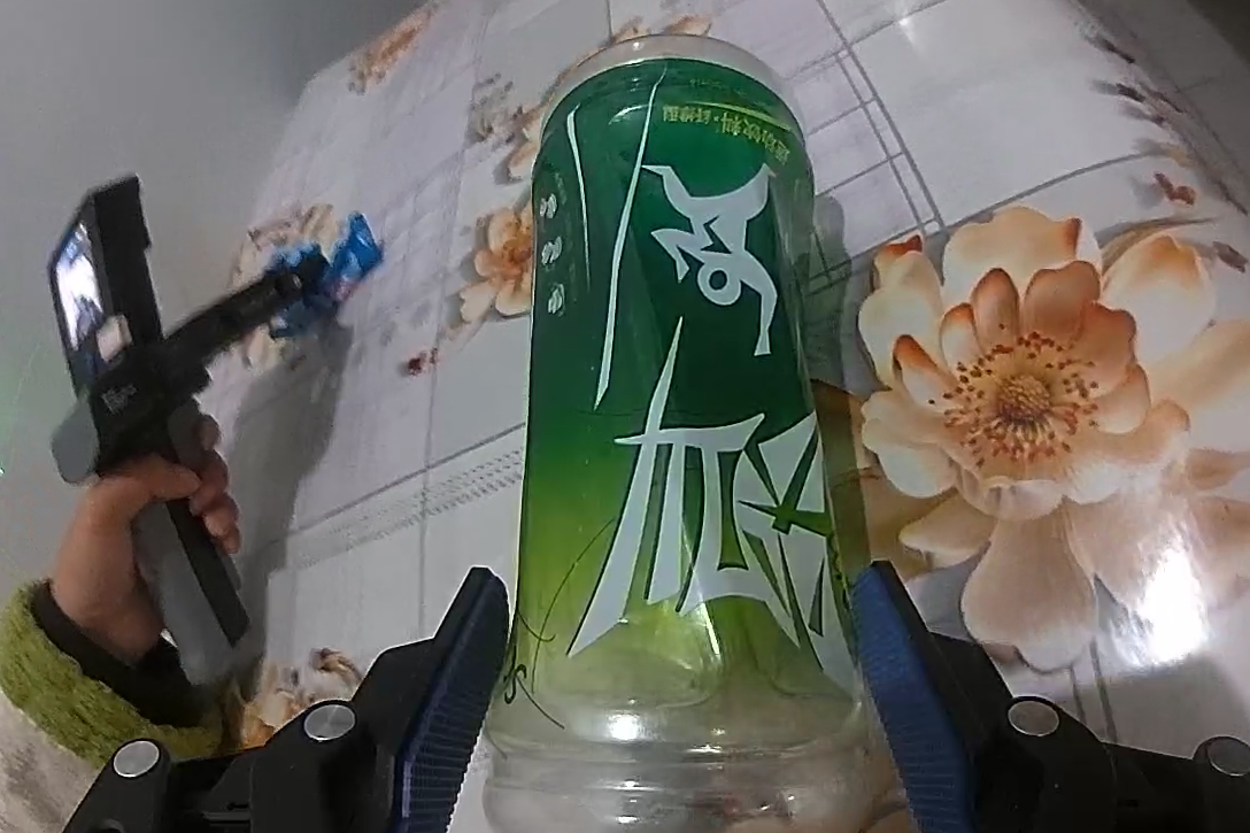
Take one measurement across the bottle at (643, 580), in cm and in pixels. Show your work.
Physical size ≈ 4.9 cm
Endpoints: (518, 579), (840, 584)
Apparent size = sqrt((840 - 518)^2 + (584 - 579)^2) = 322 px
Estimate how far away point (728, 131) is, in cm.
12.8
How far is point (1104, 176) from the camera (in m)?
0.153
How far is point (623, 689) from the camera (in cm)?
9.2
